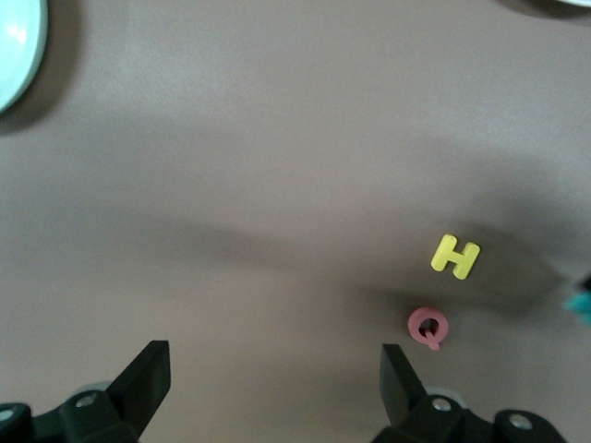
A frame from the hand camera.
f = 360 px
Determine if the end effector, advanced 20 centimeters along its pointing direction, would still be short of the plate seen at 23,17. No
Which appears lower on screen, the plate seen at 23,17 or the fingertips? The fingertips
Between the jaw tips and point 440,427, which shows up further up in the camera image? The jaw tips
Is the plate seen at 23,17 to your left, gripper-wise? Yes
